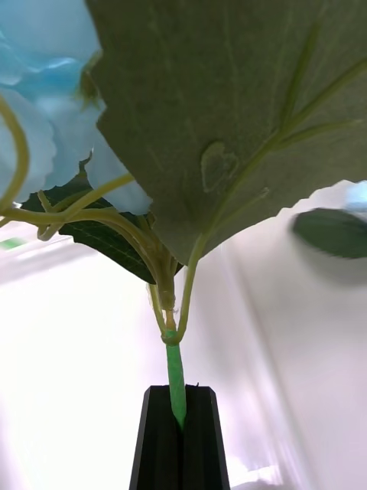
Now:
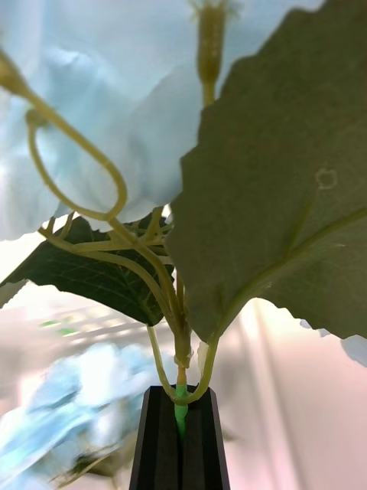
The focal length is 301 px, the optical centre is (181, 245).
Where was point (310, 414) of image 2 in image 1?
[271, 287]
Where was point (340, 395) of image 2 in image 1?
[297, 267]
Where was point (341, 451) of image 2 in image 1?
[298, 312]
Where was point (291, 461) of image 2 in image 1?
[256, 328]
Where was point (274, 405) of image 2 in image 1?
[238, 284]
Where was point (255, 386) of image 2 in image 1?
[220, 270]
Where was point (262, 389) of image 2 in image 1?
[227, 272]
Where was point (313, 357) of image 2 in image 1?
[271, 237]
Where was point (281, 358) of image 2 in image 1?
[243, 242]
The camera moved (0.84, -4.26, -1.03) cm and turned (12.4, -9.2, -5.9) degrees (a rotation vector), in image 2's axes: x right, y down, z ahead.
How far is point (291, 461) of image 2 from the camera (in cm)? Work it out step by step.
In image 1: (256, 328)
Lens distortion: too large to triangulate
Depth by eye: about 26.7 cm
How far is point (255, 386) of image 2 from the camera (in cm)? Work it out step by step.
In image 1: (220, 270)
Lens distortion: small
Without the rotation = (220, 270) rotated by (-12.4, 9.2, 5.9) degrees = (267, 347)
Shift in y = 347 - 386 = -39 px
Pixels from centre = 347 - 245 = 102 px
Depth = (focal length * move down - pixels from centre * move ahead) / shift = (301 * (-4.26) - 102 * (-1.03)) / (-39) = (-1282.26 - (-105.06)) / (-39) = -1177.2 / (-39) = 30.2 cm
